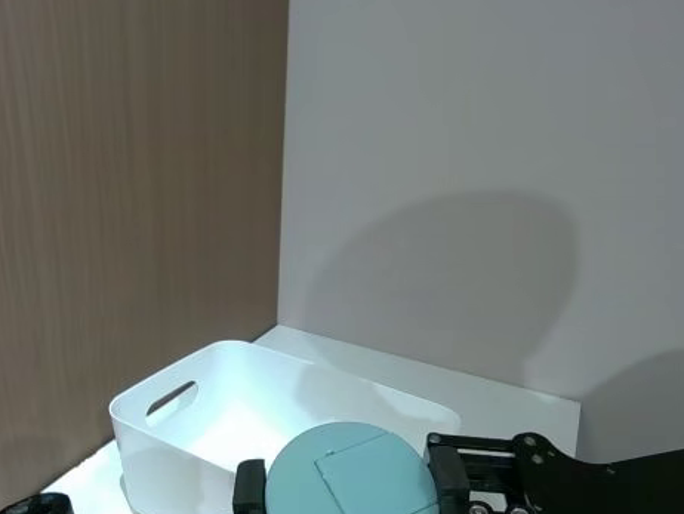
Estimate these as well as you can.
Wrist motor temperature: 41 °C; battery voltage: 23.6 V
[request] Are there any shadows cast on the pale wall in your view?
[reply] Yes, soft grey shadows.
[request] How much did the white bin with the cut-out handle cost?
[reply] Can't tell from the photo.
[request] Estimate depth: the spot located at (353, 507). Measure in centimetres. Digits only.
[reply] 16.0
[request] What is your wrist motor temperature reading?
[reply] 41 °C
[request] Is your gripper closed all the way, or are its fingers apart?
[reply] The gripper's fingers are apart, with a round pale blue-green object between them.
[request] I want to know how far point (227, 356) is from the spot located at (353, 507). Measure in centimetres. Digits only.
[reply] 53.3
